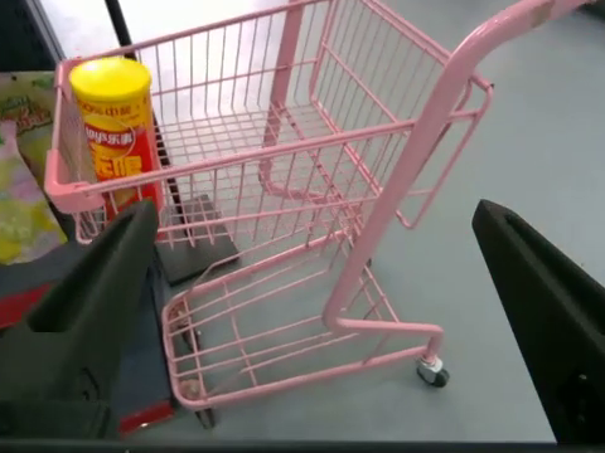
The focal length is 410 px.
Could you figure out which of point (x=435, y=106) and point (x=251, y=318) is farther away?
Answer:
Point (x=251, y=318) is farther.
Quick one: depth of the red chip can, in meters?
Answer:
About 0.386 m from the camera.
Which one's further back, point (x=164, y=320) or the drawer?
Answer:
I can't tell, because I don't see any drawer.
Can you measure point (x=543, y=97) to point (x=416, y=287), in meters?
Answer:
approx 1.205 m
